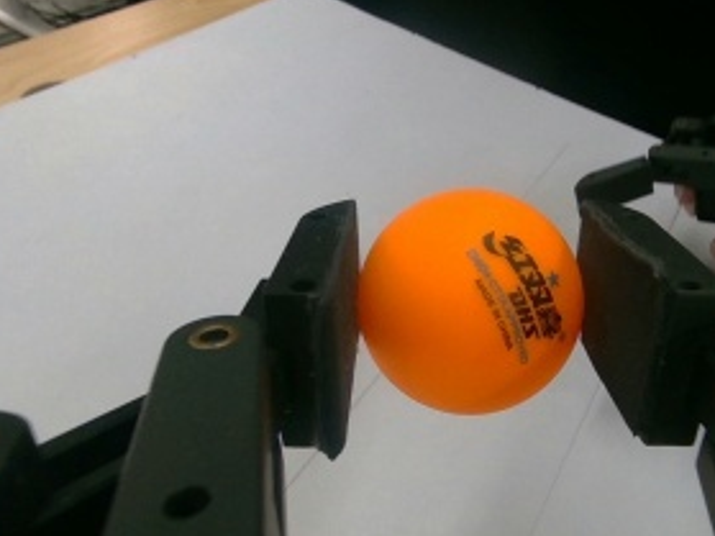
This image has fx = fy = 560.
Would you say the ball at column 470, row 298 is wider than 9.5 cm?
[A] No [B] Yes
A
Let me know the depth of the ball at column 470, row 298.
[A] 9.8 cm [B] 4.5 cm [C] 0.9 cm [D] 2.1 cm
A
